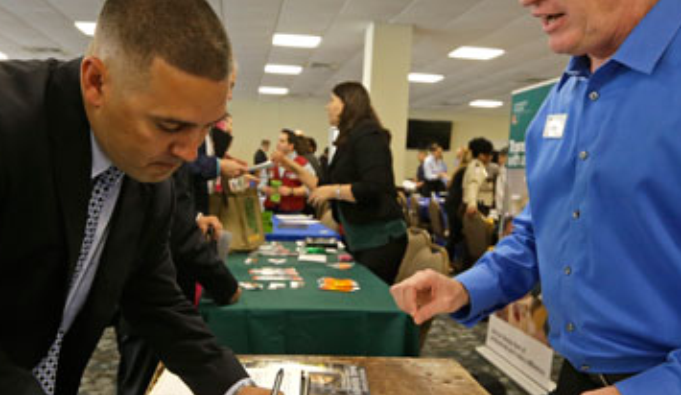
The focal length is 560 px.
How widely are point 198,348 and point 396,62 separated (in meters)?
6.10

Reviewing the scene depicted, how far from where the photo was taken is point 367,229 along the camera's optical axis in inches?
123

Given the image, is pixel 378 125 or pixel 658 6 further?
pixel 378 125

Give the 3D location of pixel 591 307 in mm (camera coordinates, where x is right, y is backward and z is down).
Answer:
(354, -794, 154)

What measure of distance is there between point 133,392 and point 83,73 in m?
1.54

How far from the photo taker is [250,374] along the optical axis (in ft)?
3.88

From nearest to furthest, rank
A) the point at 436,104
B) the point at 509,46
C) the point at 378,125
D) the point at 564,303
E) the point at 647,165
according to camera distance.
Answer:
the point at 647,165
the point at 564,303
the point at 378,125
the point at 509,46
the point at 436,104

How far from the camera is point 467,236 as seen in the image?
228 inches

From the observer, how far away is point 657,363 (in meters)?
0.76

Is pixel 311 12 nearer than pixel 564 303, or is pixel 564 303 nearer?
pixel 564 303

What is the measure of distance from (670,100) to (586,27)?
15 centimetres

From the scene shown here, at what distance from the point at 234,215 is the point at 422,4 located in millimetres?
3935

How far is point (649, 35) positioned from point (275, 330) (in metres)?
1.52

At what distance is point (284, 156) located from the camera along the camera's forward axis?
140 inches

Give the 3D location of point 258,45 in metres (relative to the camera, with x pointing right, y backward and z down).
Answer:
(-1.23, -8.37, -2.29)

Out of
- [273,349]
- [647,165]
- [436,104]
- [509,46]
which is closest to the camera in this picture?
[647,165]

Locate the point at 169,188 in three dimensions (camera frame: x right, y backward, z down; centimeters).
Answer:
(-35, -118, -2)

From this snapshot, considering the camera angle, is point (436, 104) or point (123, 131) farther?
point (436, 104)

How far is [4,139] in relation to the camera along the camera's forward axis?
805 millimetres

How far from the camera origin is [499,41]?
7418 mm

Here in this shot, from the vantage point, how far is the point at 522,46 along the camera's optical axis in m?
7.73

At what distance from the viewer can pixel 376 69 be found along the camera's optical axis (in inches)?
265

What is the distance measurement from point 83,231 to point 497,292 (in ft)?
2.36
